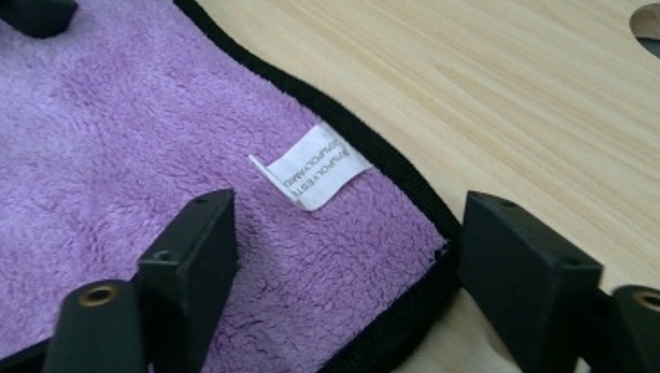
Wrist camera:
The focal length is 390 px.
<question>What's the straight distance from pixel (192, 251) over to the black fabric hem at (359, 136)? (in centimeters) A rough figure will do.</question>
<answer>7</answer>
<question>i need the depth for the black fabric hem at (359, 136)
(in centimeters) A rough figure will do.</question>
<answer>12</answer>
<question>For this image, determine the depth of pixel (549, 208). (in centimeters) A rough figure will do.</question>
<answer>12</answer>
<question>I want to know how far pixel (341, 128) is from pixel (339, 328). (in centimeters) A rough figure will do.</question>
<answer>6</answer>
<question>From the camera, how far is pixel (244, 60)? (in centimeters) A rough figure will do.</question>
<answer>14</answer>
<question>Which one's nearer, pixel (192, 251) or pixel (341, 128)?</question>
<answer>pixel (192, 251)</answer>
